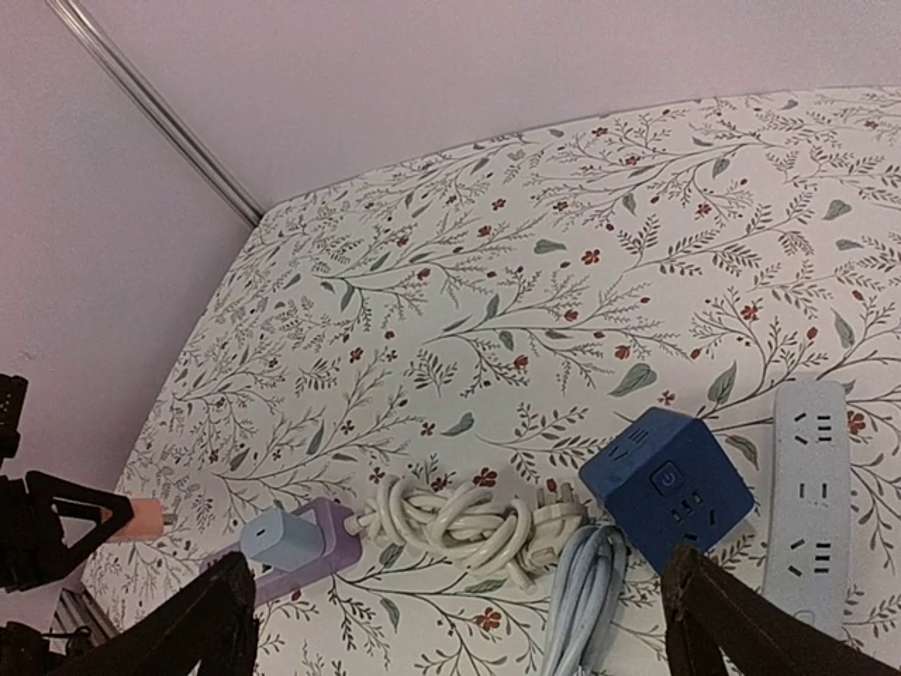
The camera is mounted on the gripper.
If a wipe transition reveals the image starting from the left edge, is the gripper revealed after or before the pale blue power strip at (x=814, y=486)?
before
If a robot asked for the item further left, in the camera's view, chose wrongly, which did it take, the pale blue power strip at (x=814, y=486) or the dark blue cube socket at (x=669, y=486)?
the pale blue power strip
